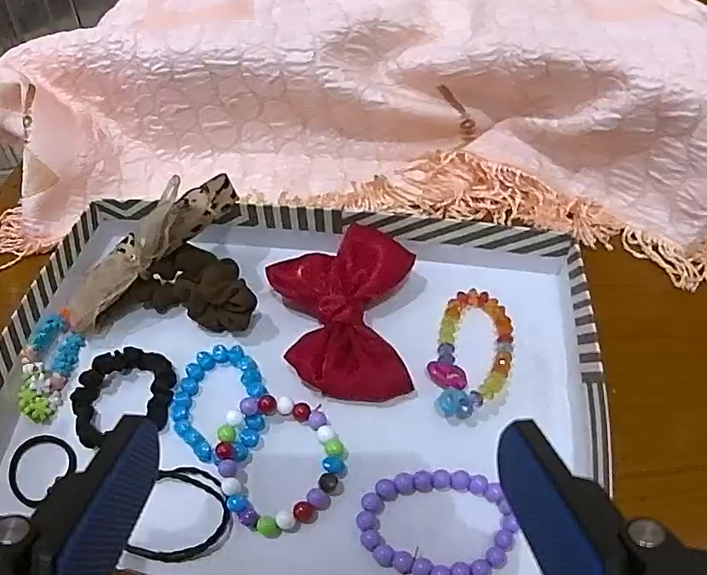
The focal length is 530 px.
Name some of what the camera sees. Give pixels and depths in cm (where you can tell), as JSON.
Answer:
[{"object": "multicolour bead bracelet", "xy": [284, 465]}, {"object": "black scrunchie", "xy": [118, 384], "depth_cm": 27.8}, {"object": "brown scrunchie", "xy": [203, 287], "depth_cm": 28.0}, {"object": "striped-rim white tray", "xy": [583, 320], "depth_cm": 26.5}, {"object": "blue bead bracelet", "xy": [216, 401]}, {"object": "purple bead bracelet", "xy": [437, 525]}]

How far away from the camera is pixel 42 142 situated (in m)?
0.349

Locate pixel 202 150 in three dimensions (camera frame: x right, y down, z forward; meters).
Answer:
(-0.125, -0.115, 0.413)

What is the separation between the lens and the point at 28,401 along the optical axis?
0.258 meters

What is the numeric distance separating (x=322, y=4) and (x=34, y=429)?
37.3cm

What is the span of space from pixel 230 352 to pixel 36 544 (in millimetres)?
222

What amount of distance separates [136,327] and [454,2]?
1.188 ft

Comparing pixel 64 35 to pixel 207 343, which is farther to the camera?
pixel 64 35

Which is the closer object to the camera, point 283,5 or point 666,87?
point 666,87

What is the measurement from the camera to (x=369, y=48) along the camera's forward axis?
1.218 feet

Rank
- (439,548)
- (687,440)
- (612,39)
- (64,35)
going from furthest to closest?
(64,35)
(612,39)
(687,440)
(439,548)

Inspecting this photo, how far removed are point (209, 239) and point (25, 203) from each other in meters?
0.166

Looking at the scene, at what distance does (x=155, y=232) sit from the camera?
0.278 meters

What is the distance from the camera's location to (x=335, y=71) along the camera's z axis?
0.356 m

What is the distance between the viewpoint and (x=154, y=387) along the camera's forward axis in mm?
262

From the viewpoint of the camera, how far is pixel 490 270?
0.326 m

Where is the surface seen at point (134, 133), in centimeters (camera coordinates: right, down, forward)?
(-18.8, -13.3, 40.8)

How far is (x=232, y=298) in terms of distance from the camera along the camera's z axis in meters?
0.279
